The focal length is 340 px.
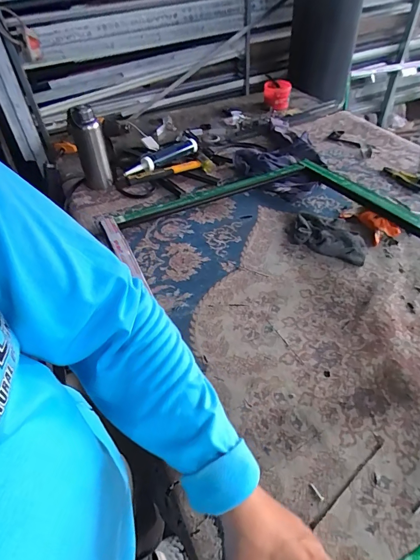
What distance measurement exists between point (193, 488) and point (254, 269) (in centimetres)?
60.3

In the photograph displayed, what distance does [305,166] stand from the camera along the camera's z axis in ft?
3.769

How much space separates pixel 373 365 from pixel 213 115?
1.399 m

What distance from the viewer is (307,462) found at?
549 millimetres

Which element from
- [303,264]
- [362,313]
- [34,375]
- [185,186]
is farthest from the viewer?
[185,186]

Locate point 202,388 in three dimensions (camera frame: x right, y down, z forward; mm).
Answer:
(-7, 109, 346)

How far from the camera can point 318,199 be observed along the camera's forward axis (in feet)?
3.561

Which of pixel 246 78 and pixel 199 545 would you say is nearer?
pixel 199 545

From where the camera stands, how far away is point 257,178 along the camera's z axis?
3.728 feet

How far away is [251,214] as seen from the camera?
1.035 metres

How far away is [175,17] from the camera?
160.8 cm

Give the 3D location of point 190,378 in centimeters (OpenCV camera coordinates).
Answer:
(-1.9, 9.8, 34.4)

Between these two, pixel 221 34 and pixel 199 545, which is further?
pixel 221 34

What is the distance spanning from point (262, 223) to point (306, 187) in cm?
24.2

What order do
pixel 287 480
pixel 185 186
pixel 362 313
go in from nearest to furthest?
pixel 287 480 → pixel 362 313 → pixel 185 186

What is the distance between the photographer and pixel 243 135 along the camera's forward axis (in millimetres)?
1400

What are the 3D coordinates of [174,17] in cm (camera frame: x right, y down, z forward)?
(-16.7, -122.6, 160.9)

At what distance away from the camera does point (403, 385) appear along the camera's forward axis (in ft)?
2.097

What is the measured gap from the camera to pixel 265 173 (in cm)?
112.6

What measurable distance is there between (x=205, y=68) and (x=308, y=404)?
213.5 cm

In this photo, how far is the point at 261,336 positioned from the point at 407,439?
0.990 feet

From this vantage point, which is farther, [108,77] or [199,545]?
[108,77]

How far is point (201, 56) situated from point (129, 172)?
54.29 inches
